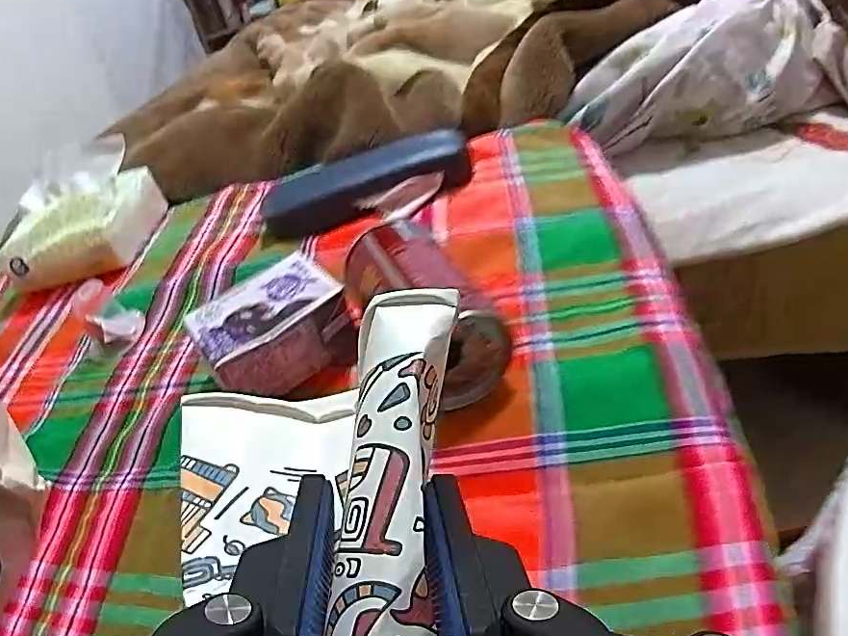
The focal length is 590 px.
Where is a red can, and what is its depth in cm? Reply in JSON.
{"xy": [406, 262], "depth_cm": 24.5}
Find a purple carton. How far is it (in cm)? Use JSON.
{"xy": [268, 327], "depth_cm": 26.1}
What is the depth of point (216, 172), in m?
0.556
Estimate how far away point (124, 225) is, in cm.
43.2
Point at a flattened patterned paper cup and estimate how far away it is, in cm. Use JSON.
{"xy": [383, 461], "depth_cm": 10.0}
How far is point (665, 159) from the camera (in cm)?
54.0
